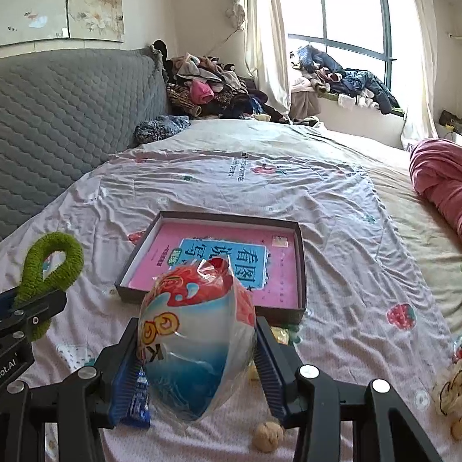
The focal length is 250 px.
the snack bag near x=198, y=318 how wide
Just about 0.05 meters.
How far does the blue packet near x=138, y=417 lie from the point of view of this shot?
Roughly 0.25 meters from the viewpoint.
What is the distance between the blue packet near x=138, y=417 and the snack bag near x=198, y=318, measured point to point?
It comes to 0.24 meters.
